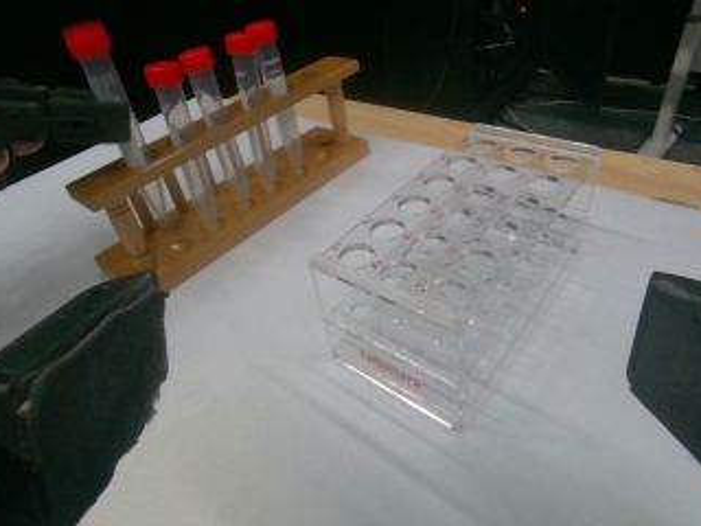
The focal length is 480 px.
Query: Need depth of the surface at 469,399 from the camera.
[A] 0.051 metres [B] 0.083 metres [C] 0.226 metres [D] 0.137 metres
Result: [C] 0.226 metres
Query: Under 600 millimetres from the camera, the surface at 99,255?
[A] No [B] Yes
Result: [B] Yes
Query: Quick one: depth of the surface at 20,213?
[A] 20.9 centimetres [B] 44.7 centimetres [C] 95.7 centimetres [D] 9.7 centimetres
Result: [B] 44.7 centimetres
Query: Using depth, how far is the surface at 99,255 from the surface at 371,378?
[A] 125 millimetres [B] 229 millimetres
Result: [B] 229 millimetres
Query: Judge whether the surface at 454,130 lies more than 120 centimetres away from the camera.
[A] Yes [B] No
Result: [B] No
